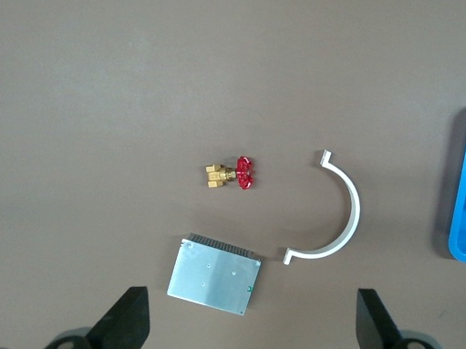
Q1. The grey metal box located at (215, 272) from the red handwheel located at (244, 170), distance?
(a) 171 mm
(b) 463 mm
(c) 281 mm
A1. a

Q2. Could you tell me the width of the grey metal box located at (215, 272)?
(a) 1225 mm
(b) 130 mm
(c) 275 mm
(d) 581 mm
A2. b

